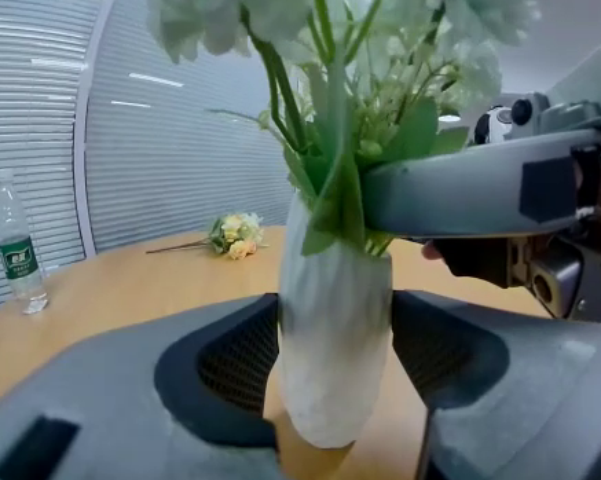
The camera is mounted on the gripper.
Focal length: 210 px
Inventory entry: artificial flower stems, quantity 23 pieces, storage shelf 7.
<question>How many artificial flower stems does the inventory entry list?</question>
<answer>The entry lists 23 pieces.</answer>
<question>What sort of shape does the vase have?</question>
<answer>It is tall and rounded, narrowing toward the base.</answer>
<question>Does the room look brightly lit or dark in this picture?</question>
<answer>Brightly lit</answer>
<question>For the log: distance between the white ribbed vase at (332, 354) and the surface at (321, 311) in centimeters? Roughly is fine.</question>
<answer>2</answer>
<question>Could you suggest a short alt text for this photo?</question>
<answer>A gripper's jaws surround a flower-filled vase on a wooden table, with a loose bouquet lying behind it.</answer>
